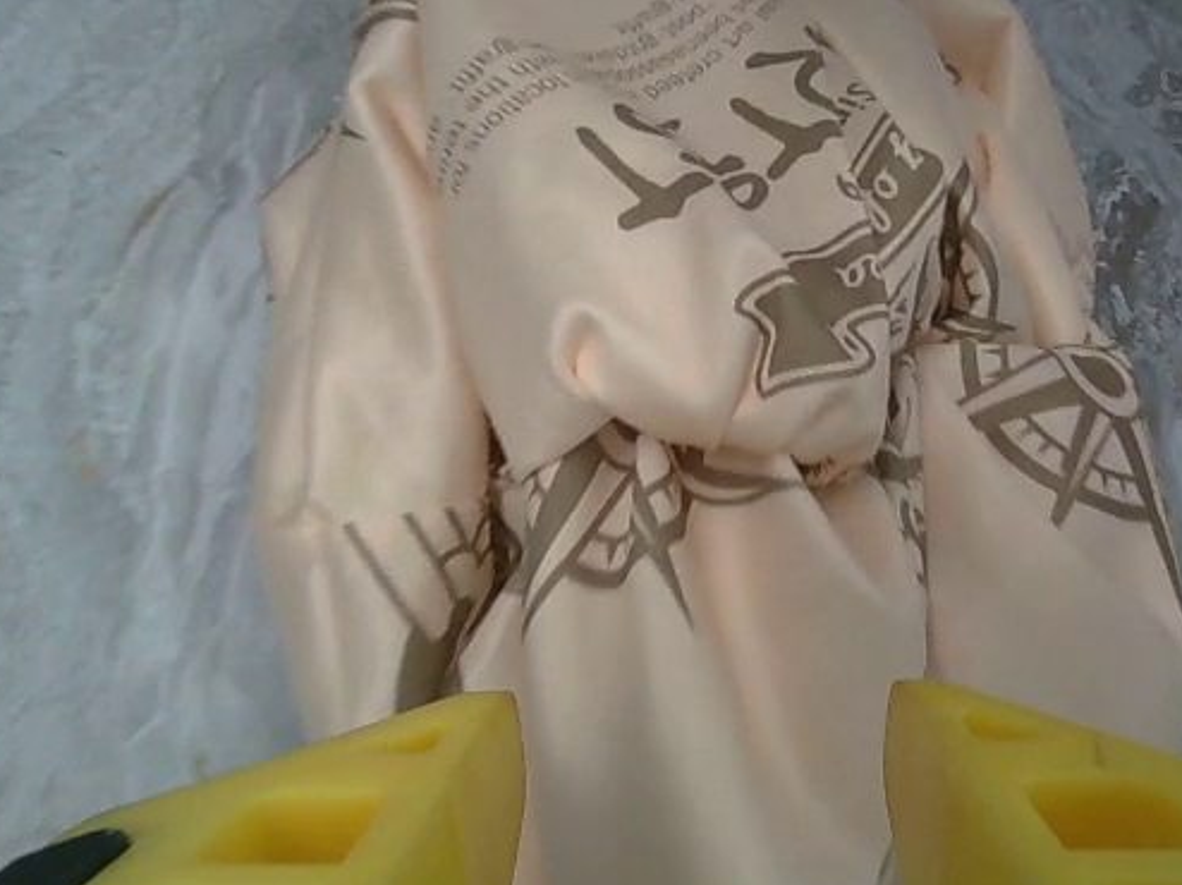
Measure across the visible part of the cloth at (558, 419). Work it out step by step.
Physical size ≈ 19.9 cm
Opposite edges: (257, 486), (1089, 303)
Size in pixels = √((1089 − 257)² + (486 − 303)²) = 852 px
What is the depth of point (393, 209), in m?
0.188
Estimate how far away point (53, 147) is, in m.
0.220
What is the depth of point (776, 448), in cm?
15.8
